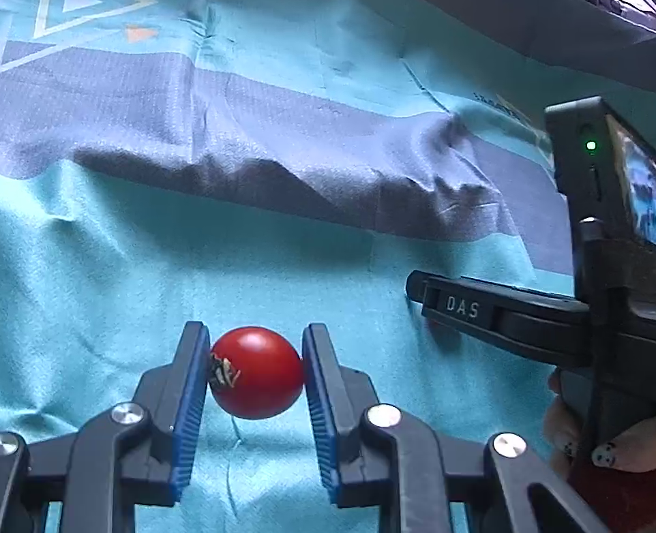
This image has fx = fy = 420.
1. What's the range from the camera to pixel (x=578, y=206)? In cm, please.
13.6 cm
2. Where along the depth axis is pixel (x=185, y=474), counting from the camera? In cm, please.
7.5 cm
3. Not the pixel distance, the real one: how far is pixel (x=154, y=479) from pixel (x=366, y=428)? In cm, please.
4.3 cm
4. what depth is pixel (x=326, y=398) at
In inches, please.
3.6 in
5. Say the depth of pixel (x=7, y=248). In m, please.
0.135 m
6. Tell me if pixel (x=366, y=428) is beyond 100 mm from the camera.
No
